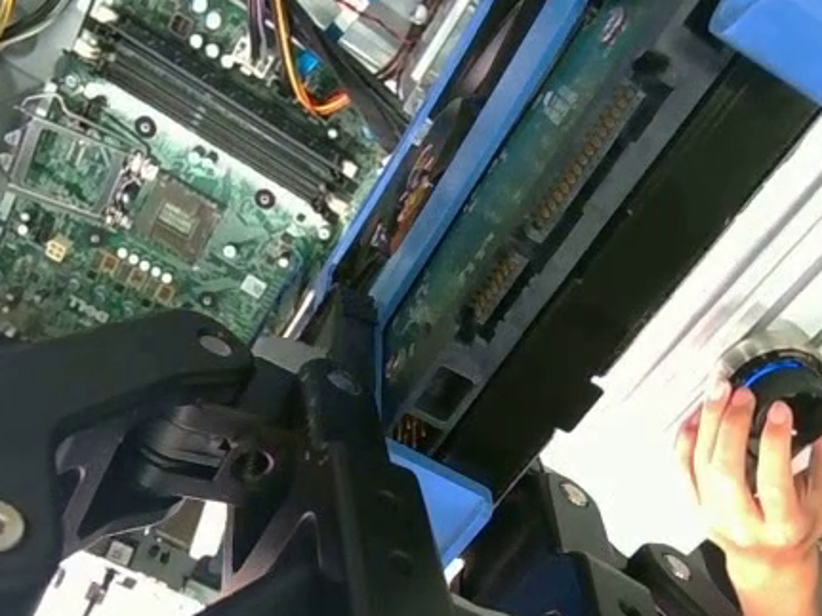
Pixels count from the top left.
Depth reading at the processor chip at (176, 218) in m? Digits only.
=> 0.439
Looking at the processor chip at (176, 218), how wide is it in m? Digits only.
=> 0.043
